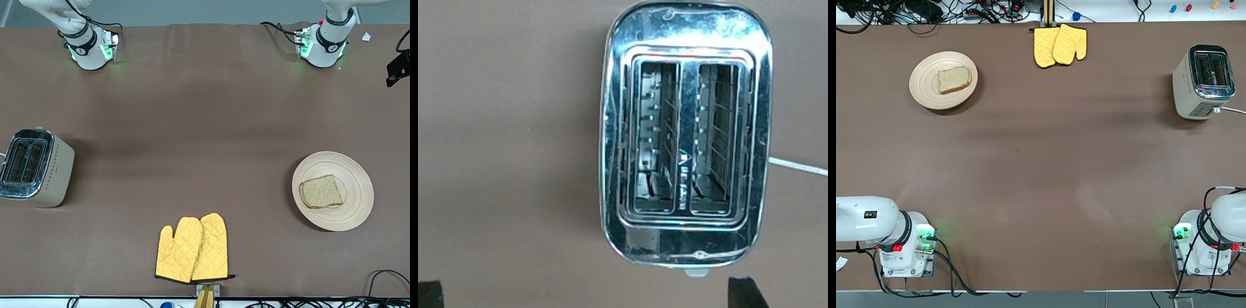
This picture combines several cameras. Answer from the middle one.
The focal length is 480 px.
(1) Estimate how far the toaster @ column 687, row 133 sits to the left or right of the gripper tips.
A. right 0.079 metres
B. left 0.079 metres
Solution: A
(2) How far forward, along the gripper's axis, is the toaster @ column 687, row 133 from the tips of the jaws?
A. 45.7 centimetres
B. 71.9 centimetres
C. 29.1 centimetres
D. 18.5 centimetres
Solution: C
